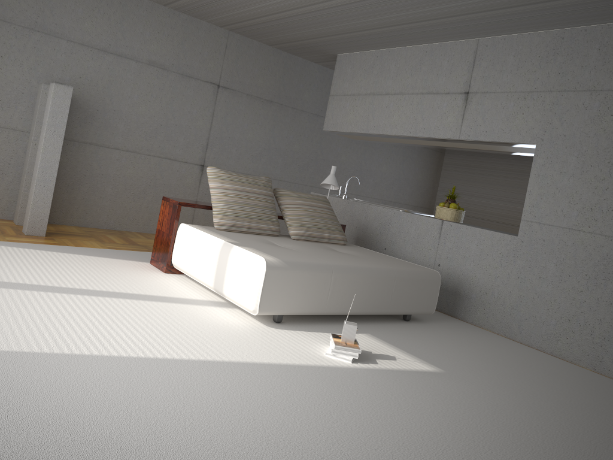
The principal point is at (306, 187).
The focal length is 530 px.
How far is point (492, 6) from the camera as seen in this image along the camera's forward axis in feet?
16.7

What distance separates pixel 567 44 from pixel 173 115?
5.05 m

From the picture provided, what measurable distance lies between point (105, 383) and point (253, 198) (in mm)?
3032

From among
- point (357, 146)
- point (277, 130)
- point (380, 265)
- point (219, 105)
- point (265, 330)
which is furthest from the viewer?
point (357, 146)

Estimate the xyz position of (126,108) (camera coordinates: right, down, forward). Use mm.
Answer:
(-2425, -1071, 7132)

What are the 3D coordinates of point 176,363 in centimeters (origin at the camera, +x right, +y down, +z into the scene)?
(-73, 99, 298)

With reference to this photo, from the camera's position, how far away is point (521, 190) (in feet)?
32.1

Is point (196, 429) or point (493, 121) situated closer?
point (196, 429)

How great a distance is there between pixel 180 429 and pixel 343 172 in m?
7.56

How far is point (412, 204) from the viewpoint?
1085cm

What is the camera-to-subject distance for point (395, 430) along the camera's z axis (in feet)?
8.75

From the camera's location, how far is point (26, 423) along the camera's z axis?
2.08m

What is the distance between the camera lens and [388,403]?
9.82 feet

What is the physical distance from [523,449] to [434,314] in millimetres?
3035

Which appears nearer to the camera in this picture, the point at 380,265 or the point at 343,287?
the point at 343,287

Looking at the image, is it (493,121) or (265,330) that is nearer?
(265,330)

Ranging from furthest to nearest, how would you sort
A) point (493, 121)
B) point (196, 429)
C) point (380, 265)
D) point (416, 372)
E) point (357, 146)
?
1. point (357, 146)
2. point (493, 121)
3. point (380, 265)
4. point (416, 372)
5. point (196, 429)

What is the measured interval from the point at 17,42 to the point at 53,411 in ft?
17.7

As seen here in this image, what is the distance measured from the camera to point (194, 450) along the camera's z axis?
212cm

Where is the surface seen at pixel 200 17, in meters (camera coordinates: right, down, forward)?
(-1.51, -2.41, 7.50)

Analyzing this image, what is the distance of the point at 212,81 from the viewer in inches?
309

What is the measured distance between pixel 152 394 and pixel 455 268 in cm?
411

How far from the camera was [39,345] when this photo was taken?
286cm
